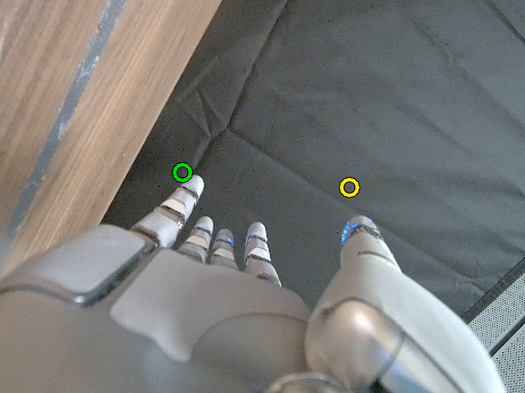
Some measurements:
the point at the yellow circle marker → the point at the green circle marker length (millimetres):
329
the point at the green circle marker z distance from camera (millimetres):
467
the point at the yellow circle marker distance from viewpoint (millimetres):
521
